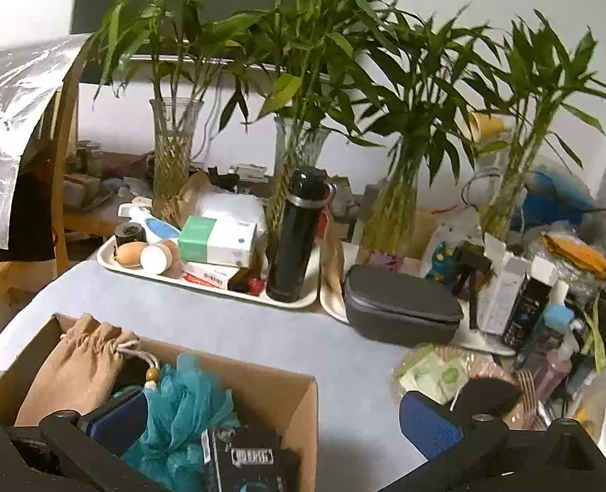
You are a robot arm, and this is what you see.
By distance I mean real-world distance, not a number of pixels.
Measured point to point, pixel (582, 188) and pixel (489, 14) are 637 mm apart.
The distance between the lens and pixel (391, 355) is 620 mm.
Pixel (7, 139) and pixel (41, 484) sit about 862 mm from each other.
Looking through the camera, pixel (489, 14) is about 989 mm away.
